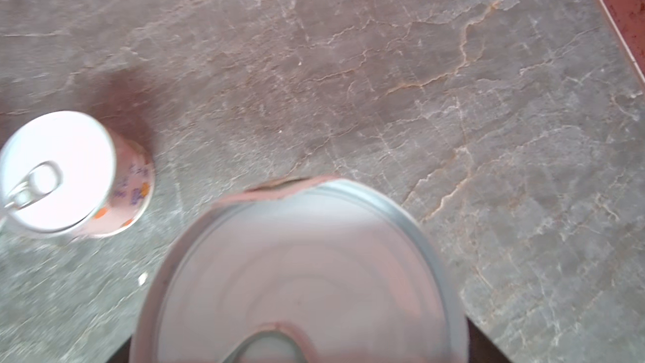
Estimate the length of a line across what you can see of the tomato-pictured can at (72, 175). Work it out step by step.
Real size ~ 7.5 cm
Edge pixels: (72, 111), (72, 235)
Size in pixels = 235 - 111 = 124 px
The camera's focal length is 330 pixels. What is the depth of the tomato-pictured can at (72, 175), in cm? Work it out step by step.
Depth = focal length * real size / size in pixels = 330 * 7.5 / 124 = 20.0 cm
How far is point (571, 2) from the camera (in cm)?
32.0
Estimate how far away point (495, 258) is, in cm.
25.9
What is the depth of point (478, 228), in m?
0.265
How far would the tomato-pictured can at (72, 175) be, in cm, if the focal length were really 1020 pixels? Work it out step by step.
Depth = focal length * real size / size in pixels = 1020 * 7.5 / 124 = 61.7 cm
